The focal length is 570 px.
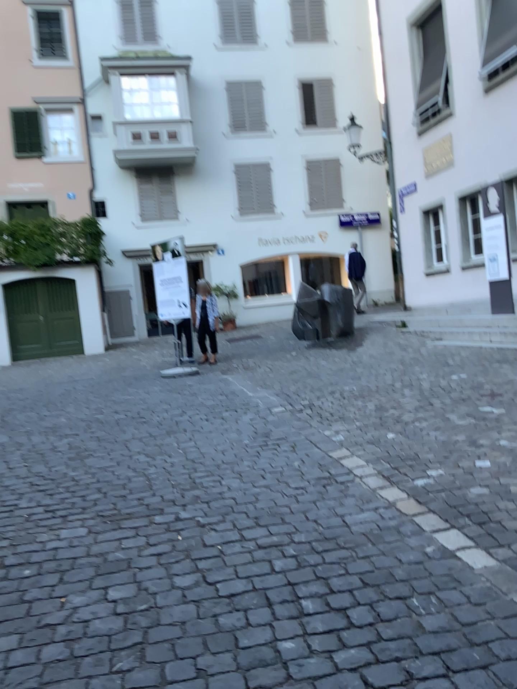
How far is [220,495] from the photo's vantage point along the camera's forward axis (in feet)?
11.5

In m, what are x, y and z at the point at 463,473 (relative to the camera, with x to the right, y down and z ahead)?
(1.23, 0.82, 3.43)

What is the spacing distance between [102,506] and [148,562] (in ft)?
2.92

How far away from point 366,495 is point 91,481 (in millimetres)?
1894

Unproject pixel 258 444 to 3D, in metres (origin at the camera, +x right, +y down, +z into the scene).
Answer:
(0.01, 0.85, 4.55)

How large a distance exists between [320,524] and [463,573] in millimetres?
788

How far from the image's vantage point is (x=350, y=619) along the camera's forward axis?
2.14 meters

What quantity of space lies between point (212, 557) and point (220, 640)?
0.63 metres

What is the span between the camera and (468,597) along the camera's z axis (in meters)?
2.21

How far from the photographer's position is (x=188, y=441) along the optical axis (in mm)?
4785

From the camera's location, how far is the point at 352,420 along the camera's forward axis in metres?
4.89

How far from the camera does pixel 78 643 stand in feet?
6.98

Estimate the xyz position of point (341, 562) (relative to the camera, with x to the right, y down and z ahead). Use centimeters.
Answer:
(38, 101, 255)

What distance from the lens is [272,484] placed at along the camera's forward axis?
362 cm

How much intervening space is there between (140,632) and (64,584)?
0.58 metres

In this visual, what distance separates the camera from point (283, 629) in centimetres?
212

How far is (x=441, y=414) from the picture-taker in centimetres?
466
